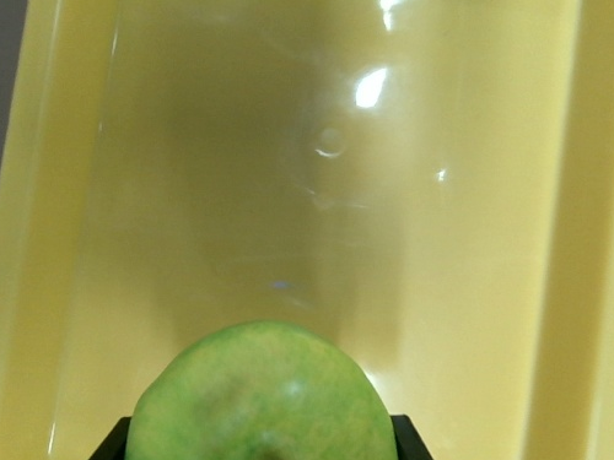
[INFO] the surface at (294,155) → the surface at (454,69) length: 8.4 centimeters.
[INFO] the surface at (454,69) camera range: 22.3 centimeters.
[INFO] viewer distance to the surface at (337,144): 21.7 centimeters.
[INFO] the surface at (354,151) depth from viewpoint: 21.7 centimeters.
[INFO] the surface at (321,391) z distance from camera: 11.1 centimeters.
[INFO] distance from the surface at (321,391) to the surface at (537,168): 16.4 centimeters.
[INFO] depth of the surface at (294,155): 21.6 centimeters.
